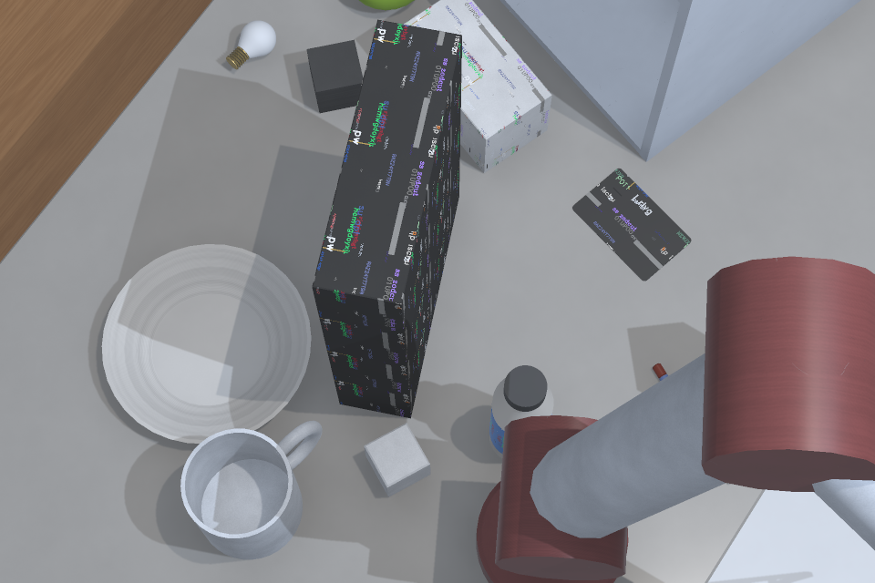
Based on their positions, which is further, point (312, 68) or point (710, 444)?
point (312, 68)

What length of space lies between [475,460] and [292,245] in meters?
0.23

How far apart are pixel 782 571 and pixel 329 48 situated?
1081 mm

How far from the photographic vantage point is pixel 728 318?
0.78 meters

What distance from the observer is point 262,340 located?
4.246 ft

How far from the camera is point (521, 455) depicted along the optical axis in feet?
3.53

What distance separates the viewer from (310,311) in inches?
51.42

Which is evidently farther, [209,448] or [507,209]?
[507,209]

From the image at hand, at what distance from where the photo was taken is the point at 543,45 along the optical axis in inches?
54.16

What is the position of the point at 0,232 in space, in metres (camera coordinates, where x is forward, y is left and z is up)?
(1.667, 0.443, 0.060)

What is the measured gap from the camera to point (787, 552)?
210.9cm

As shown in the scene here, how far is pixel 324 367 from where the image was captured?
1291mm

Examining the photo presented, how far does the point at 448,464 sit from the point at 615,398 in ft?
0.46

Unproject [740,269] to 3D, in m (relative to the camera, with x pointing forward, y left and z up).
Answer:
(0.779, -0.143, 0.011)

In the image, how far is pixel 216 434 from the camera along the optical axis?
118.4cm

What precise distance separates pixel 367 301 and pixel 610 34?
17.99 inches

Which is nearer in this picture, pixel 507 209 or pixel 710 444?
pixel 710 444
